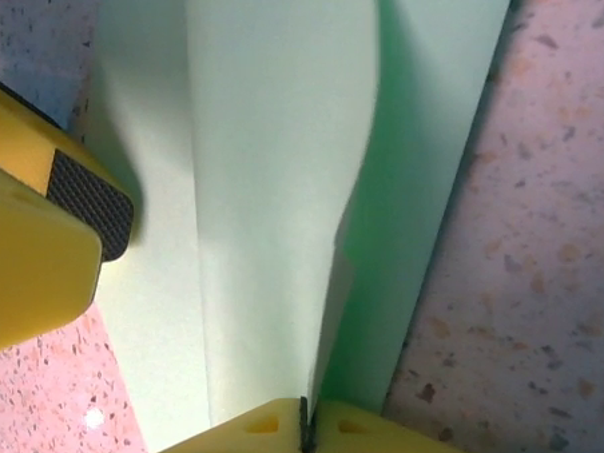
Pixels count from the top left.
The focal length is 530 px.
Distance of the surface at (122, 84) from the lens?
123 millimetres.

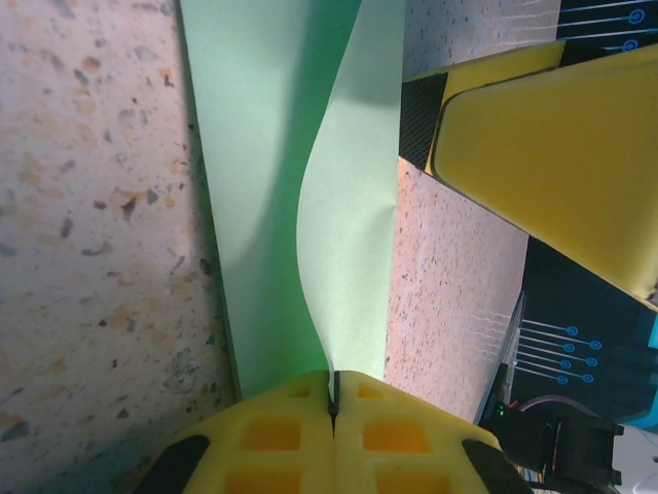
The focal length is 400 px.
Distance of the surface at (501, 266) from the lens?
415 millimetres.

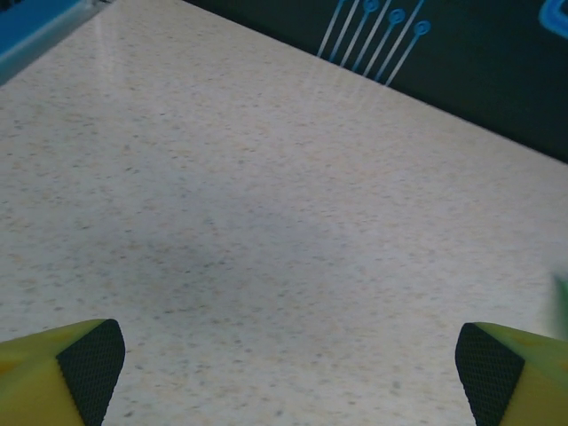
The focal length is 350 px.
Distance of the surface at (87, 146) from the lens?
297 millimetres.

